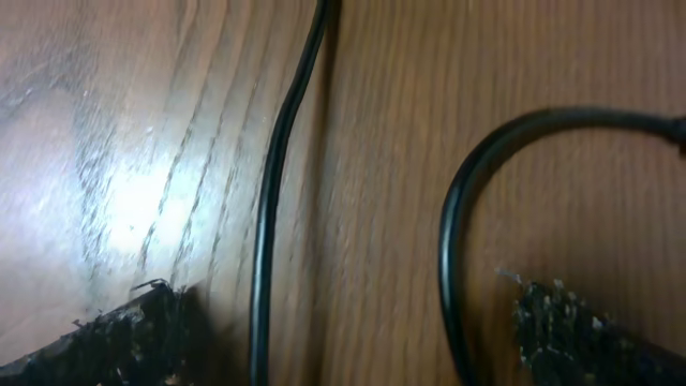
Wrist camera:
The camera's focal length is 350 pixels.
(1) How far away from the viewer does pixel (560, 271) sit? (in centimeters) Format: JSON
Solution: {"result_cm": 10.2}
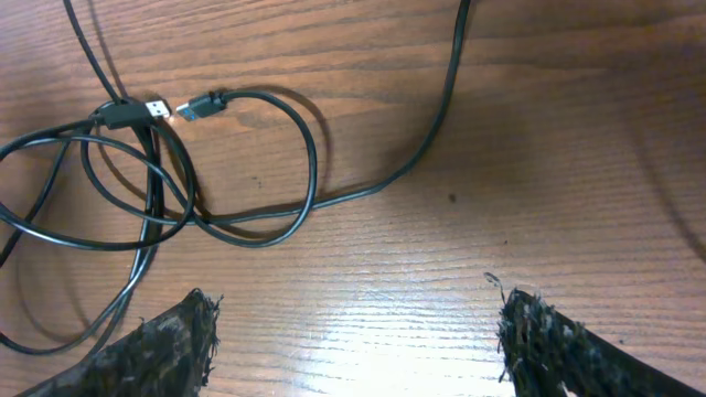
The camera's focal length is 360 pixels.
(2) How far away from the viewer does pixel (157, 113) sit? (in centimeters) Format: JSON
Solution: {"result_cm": 24.8}
